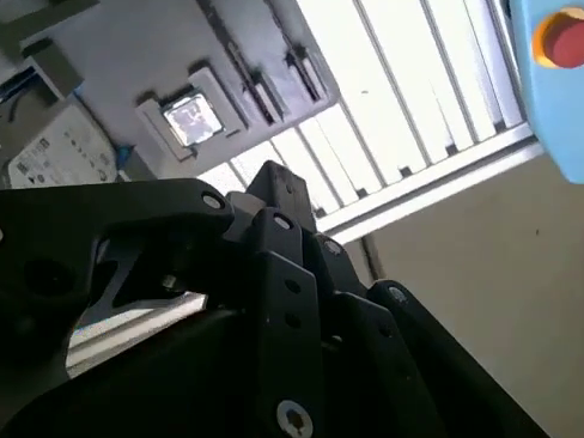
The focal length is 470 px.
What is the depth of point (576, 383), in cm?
174.9
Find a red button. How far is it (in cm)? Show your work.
Pixel: (569, 40)
Edge pixels: (564, 66), (577, 19)
Size in pixels = √((577 - 564)² + (66 - 19)²) = 49 px
Real size ≈ 2.8 cm
Distance from the camera = focal length · real size / size in pixels = 470 · 2.8 / 49 = 26.9 cm
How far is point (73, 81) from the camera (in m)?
0.331
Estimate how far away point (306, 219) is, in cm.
13.5
